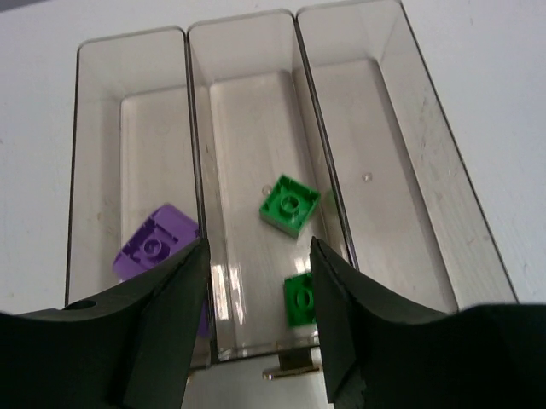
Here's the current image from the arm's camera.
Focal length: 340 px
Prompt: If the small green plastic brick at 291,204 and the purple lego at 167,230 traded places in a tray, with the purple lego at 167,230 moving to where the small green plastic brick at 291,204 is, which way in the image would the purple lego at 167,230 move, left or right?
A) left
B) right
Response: B

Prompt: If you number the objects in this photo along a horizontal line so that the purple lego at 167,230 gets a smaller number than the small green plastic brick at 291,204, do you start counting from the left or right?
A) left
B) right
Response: A

